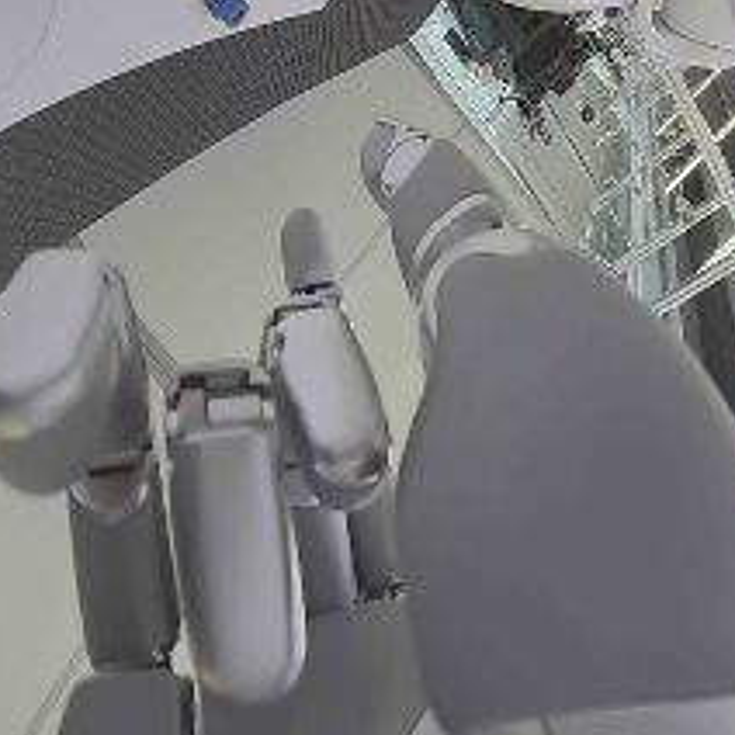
Would you say the surface at (185, 119) or the surface at (43, 584) is farther from the camera?
Answer:
The surface at (43, 584).
whether the surface at (74, 43) is farther from the viewer than the surface at (213, 78)
(Y/N)
Answer:
N.
camera to the surface at (192, 147) distance pls
Don't use digits.
Answer:
Four hundred twenty-four millimetres.
